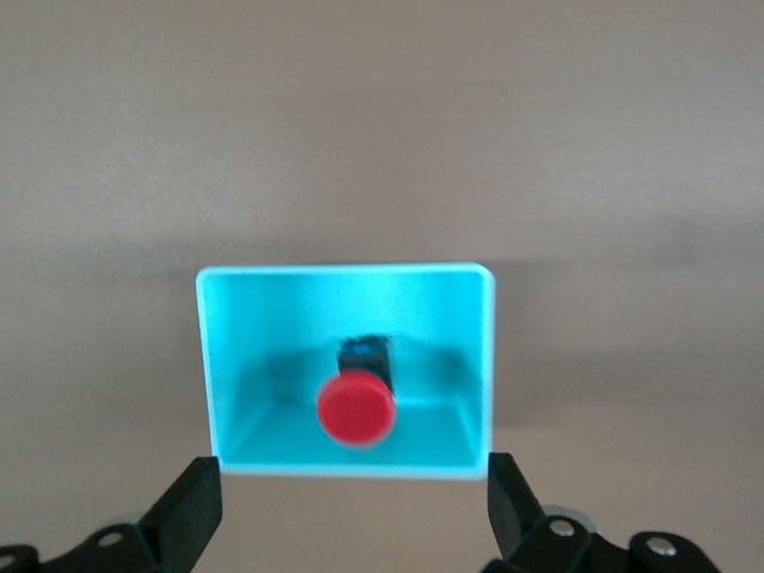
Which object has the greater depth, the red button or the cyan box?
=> cyan box
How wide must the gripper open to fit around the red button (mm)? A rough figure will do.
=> 38
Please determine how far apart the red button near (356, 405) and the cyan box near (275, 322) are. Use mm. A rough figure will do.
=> 103
